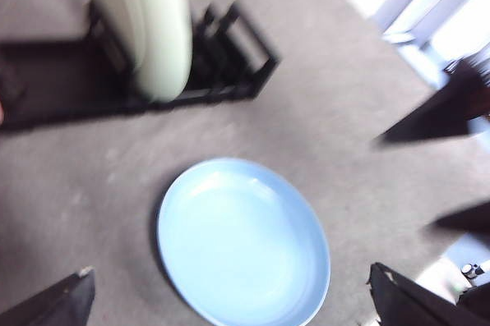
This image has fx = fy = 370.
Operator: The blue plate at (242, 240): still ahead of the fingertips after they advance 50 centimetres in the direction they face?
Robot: No.
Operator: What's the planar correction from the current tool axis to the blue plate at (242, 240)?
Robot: It's 0.9 centimetres right and 12.9 centimetres down.
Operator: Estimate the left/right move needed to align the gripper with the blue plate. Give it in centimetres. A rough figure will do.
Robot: Right 1 centimetre.
